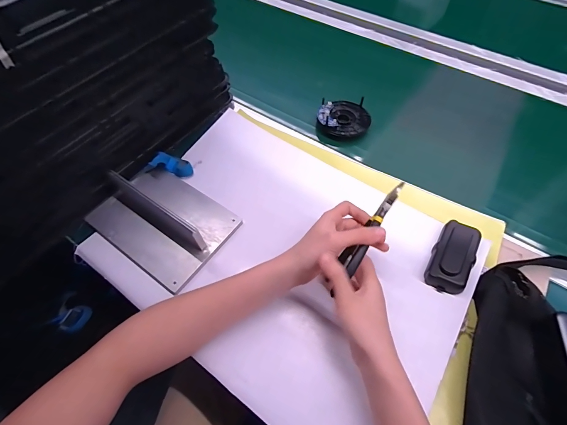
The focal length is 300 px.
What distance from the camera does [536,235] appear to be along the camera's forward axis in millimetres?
457

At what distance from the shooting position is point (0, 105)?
1.040ft

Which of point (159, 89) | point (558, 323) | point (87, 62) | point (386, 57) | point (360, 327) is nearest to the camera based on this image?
point (360, 327)

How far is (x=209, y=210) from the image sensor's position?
1.557ft

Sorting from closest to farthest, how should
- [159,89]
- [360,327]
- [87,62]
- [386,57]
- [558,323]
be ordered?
1. [360,327]
2. [558,323]
3. [87,62]
4. [159,89]
5. [386,57]

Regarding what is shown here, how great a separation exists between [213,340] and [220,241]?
0.14m

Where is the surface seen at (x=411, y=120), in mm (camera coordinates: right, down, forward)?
(284, -203, 651)

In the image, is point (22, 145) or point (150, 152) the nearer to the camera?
point (22, 145)

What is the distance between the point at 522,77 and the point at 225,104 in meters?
0.67

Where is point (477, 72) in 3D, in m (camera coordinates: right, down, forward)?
(0.441, -0.319, 0.664)

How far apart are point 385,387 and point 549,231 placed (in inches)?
32.08

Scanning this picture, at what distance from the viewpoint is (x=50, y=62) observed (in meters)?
0.34

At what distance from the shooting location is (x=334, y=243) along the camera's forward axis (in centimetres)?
32.1

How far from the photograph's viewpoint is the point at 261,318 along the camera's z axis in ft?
1.25

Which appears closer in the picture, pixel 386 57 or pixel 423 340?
pixel 423 340

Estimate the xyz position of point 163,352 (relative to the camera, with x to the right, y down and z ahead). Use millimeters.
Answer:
(-136, 160, 340)

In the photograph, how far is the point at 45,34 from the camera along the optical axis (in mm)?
324

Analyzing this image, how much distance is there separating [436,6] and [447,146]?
821 mm

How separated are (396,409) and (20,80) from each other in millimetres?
500

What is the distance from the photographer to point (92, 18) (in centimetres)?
34.9

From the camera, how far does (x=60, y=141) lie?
1.264 feet

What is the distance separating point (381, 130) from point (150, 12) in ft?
1.54

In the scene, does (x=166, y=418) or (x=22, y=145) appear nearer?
(x=22, y=145)
